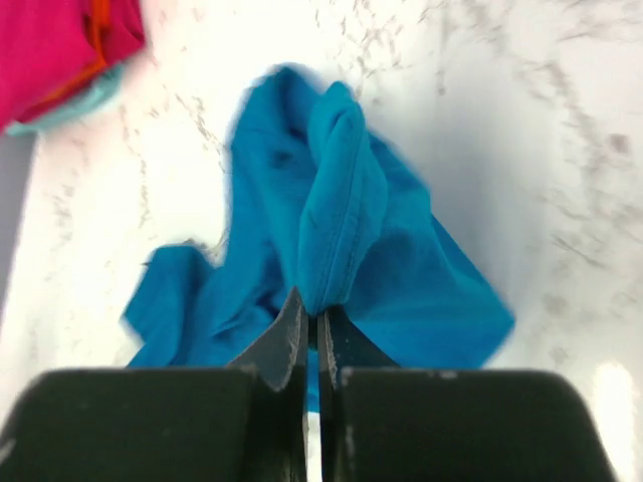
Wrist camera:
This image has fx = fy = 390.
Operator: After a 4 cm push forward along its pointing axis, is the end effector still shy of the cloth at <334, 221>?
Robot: No
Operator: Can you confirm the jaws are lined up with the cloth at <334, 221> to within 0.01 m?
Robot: No
